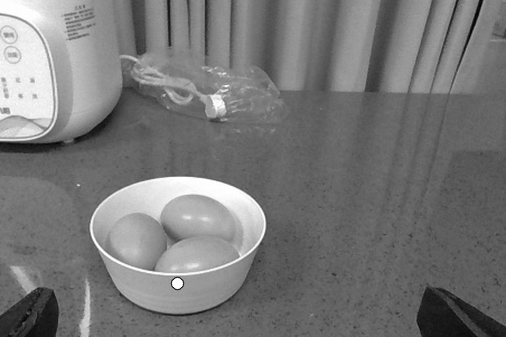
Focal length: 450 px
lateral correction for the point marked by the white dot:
Left
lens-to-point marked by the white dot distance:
0.26 m
